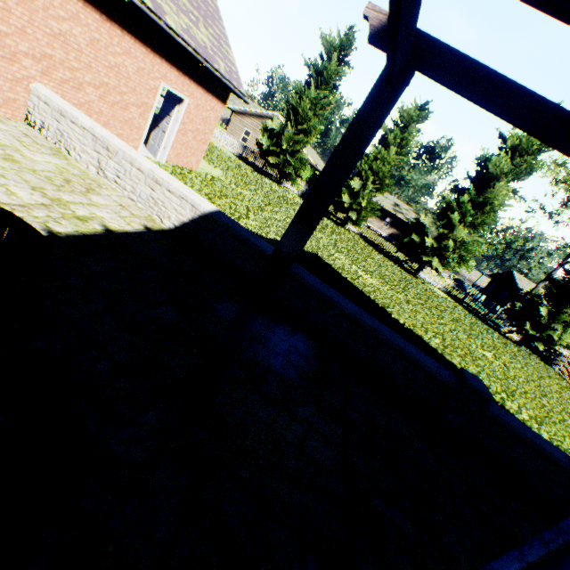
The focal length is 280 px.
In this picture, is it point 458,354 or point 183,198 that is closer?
point 183,198

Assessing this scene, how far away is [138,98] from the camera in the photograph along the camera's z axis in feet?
25.4

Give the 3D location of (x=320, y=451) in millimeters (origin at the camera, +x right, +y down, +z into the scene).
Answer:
(366, 1738, 2967)

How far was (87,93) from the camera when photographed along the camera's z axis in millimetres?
6641

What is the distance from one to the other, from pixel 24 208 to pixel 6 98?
3.82m

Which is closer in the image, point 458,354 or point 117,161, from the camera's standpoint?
point 117,161

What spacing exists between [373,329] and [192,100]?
9.39 m

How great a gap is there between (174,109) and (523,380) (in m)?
16.9

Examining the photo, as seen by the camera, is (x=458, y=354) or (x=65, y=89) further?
(x=458, y=354)

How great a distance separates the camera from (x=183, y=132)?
988cm

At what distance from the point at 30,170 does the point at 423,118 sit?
941 inches

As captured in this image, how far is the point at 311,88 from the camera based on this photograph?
69.8 feet

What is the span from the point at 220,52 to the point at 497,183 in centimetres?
1964

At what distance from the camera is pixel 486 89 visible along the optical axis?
5.30 ft

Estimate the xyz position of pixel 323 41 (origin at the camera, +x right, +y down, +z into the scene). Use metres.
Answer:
(2.83, -17.80, 20.83)

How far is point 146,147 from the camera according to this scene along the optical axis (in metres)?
10.7

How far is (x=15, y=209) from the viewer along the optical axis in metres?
3.54

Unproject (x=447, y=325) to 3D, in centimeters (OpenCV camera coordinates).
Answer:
(761, 190, 1334)

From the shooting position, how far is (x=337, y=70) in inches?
840

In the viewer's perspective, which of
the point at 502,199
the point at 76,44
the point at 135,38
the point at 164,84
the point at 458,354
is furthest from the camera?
the point at 502,199

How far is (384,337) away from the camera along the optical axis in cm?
468

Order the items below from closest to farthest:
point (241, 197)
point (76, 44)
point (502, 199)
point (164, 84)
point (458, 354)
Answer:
point (76, 44)
point (164, 84)
point (458, 354)
point (241, 197)
point (502, 199)

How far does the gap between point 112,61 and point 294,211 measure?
1128cm
